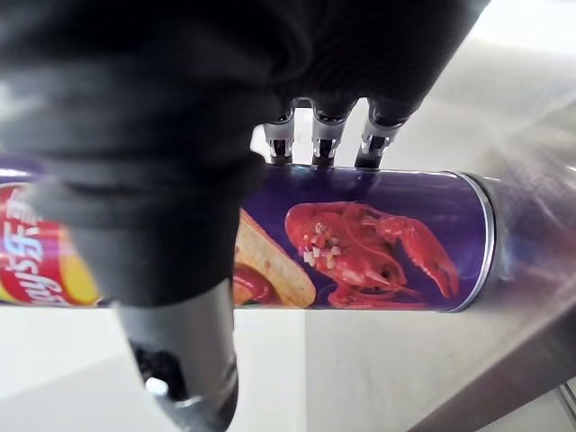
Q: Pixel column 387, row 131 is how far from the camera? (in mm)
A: 111 mm from the camera.
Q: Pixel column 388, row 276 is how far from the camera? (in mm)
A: 112 mm from the camera.
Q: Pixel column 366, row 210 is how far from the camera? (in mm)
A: 110 mm from the camera.
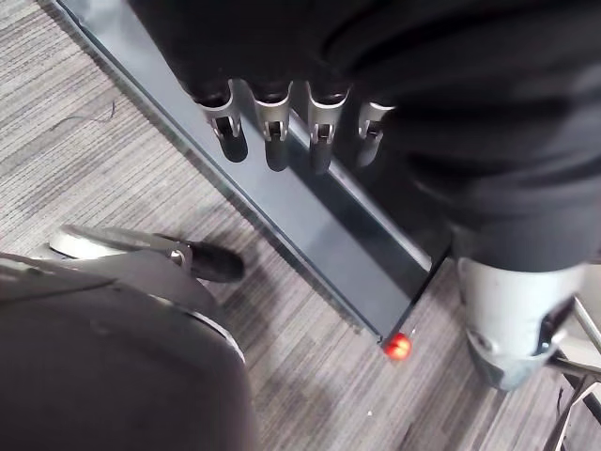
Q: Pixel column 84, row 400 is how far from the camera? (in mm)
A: 81 mm from the camera.
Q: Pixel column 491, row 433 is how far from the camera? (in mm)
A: 744 mm from the camera.
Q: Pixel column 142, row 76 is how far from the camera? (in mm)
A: 426 mm from the camera.
